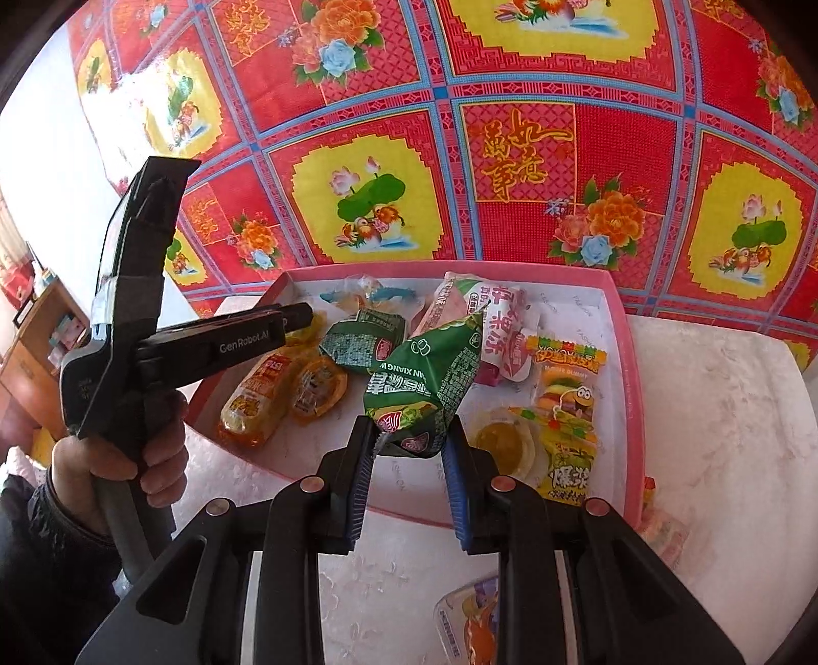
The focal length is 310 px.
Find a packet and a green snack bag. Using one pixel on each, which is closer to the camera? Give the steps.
Packet: pixel (256, 405), depth ≈ 18.8 cm
Green snack bag: pixel (415, 391), depth ≈ 10.7 cm
Comparison: 10.7 < 18.8
Closer to the camera: green snack bag
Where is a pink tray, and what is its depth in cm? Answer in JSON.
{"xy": [581, 301], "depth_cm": 20.8}
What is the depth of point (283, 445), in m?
0.19
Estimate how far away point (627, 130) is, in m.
0.11
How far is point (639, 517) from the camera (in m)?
0.09
